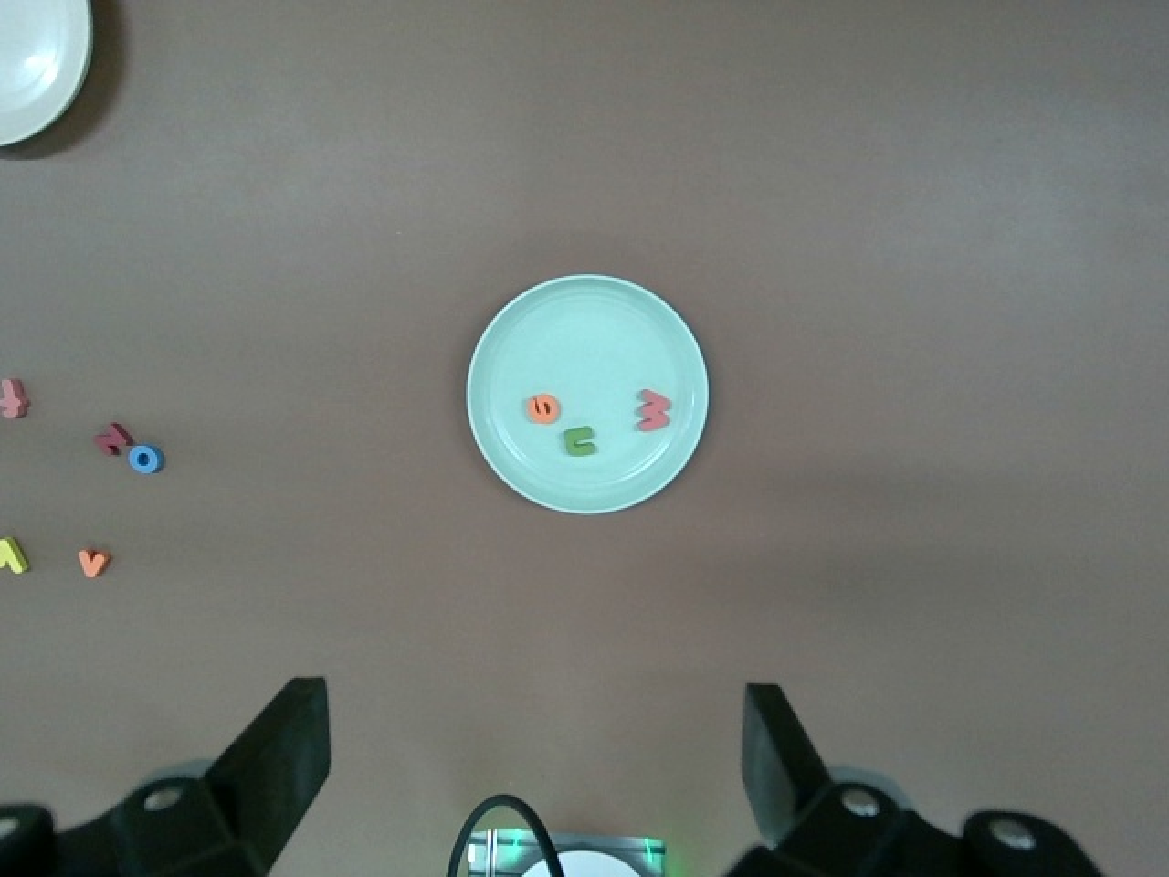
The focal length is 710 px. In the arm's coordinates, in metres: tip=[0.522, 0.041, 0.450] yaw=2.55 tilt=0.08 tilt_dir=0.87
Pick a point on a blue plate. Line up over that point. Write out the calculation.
Blue plate: at (587, 382)
Going straight down, the gripper lands at: (575, 410)
Error right in the image: about 0.011 m
Error up in the image: about 0.023 m
Image right, in the arm's axes = (cos(yaw), sin(yaw)) = (cos(2.55), sin(2.55)) = (-0.830, 0.558)
Image up, in the arm's axes = (-sin(yaw), cos(yaw)) = (-0.558, -0.830)
Move = error right * image right + error up * image up = 0.011 * (-0.830, 0.558) + 0.023 * (-0.558, -0.830) = (-0.022, -0.013) m
Target = tip + move = (0.522, 0.041) + (-0.022, -0.013) = (0.500, 0.028) m
Length of the move = sqrt((-0.022)^2 + (-0.013)^2) = 0.026 m
Lined up before moving (within 0.02 m)? 0.026 >= 0.02, so no
